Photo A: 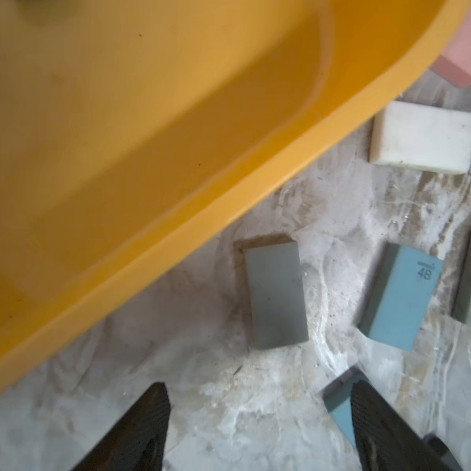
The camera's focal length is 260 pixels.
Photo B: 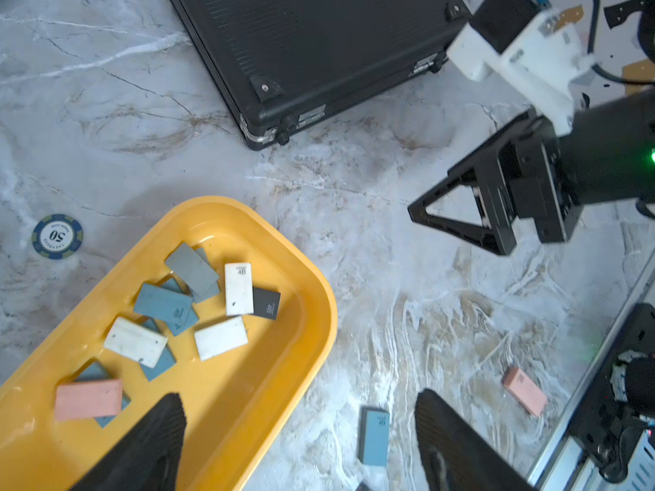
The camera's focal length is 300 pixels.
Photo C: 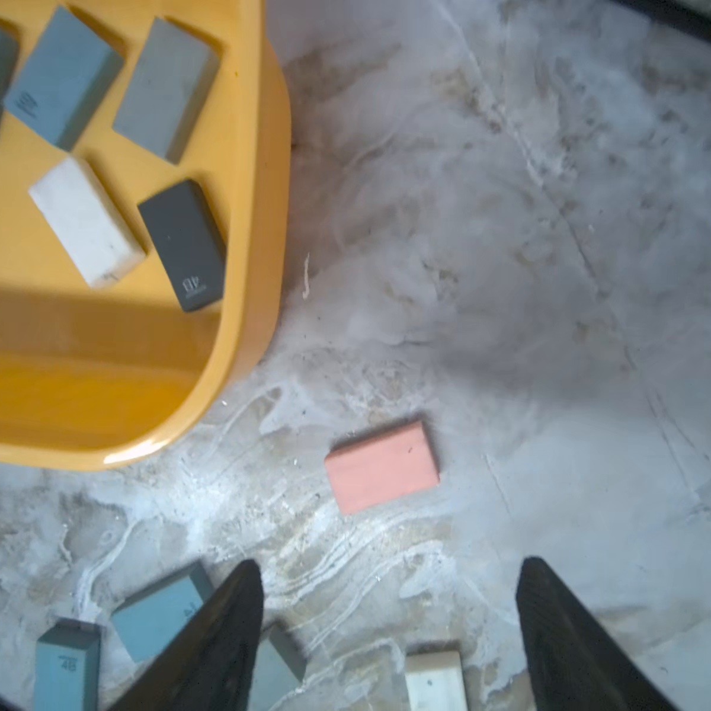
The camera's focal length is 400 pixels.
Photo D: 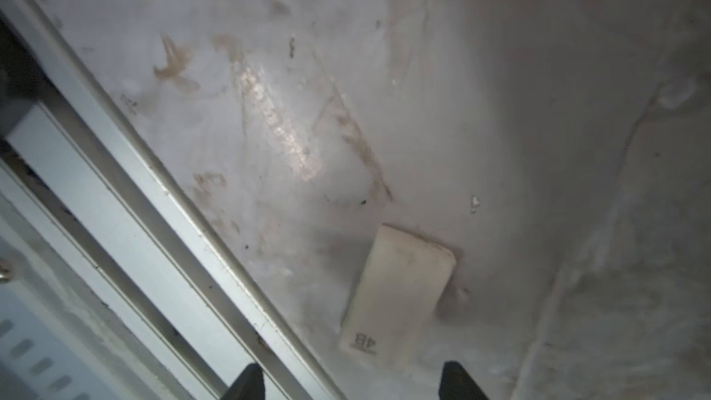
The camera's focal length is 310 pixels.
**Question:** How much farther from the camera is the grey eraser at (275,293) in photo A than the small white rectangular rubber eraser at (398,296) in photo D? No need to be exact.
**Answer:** 2 centimetres

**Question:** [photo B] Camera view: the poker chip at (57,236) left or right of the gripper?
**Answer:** Left

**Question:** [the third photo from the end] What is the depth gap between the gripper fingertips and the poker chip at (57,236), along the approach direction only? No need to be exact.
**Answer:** 18 centimetres

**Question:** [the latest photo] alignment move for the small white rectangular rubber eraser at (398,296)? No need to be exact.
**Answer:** Right: 1 centimetre / up: 2 centimetres

